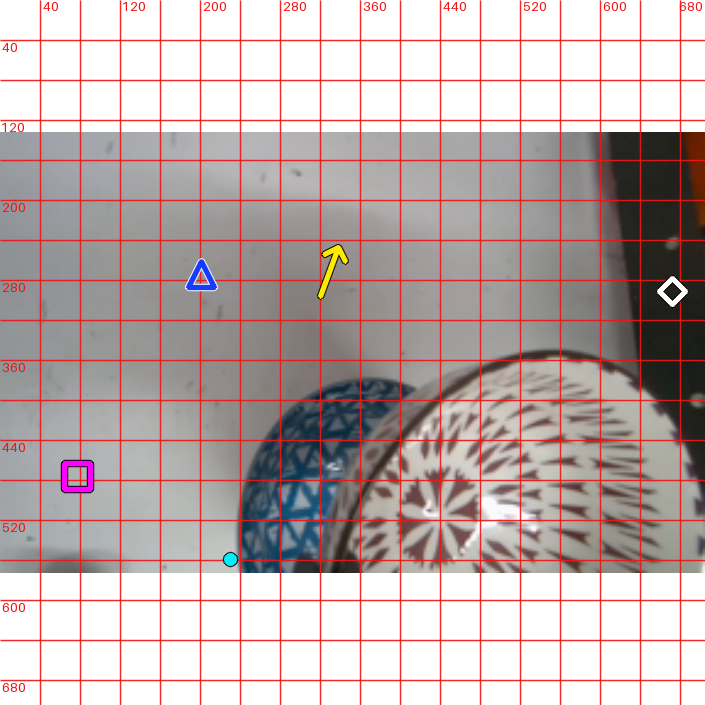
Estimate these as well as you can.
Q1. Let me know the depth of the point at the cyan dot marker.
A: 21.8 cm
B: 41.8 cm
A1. A: 21.8 cm

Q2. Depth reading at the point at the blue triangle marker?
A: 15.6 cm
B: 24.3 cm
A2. B: 24.3 cm

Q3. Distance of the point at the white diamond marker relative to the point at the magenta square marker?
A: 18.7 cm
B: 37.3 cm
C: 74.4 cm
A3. B: 37.3 cm

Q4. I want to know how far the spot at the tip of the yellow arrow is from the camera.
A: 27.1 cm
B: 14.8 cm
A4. A: 27.1 cm

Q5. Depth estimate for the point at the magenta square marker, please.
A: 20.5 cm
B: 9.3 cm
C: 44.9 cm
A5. A: 20.5 cm

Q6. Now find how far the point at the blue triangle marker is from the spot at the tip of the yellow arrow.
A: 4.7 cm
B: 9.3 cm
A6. B: 9.3 cm

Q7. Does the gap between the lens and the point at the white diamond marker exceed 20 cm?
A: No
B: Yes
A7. B: Yes

